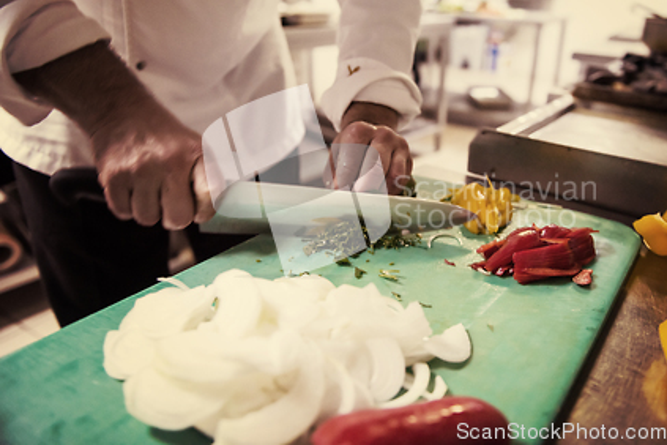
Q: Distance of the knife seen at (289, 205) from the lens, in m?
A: Maybe 0.521 metres.
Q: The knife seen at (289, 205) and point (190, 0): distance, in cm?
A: Close to 24.8 centimetres.
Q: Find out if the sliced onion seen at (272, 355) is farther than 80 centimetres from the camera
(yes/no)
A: no
